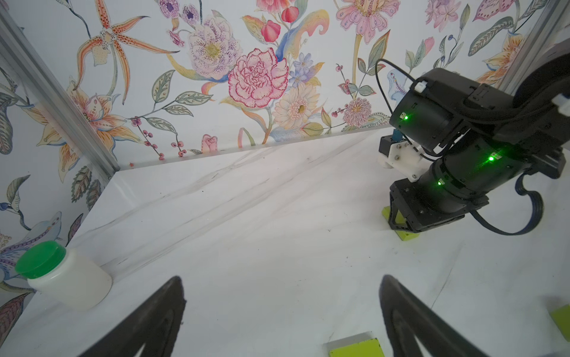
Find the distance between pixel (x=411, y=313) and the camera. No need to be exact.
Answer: 7 cm.
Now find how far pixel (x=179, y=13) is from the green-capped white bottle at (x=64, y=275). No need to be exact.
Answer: 46 cm.
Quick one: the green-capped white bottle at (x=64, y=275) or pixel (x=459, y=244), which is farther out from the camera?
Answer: Pixel (x=459, y=244).
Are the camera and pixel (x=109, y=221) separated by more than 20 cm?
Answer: Yes.
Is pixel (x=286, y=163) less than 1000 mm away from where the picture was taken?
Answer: Yes.
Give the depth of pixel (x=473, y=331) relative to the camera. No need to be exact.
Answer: 26 cm.
